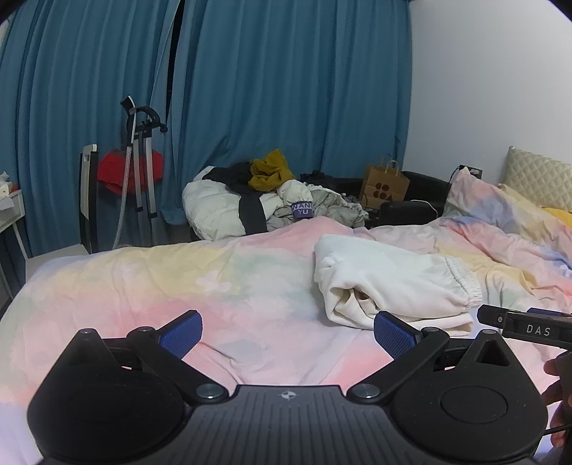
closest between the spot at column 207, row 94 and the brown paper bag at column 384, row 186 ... the spot at column 207, row 94
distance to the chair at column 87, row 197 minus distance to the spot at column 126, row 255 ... 0.41 m
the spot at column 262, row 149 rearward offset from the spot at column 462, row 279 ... 1.20 m
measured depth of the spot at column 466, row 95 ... 1.32 m
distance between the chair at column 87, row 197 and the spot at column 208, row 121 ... 0.84 m
